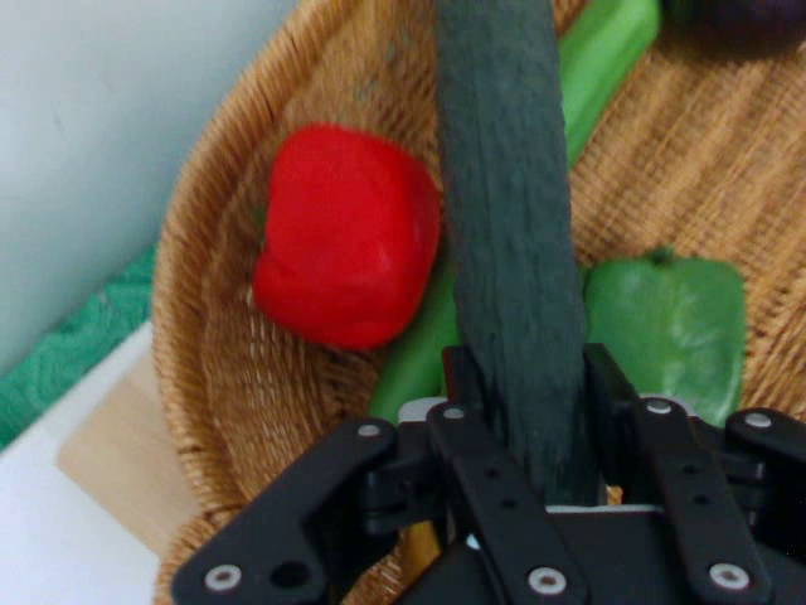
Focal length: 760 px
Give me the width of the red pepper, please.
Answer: About 2.5 inches
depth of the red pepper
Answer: About 10.4 inches
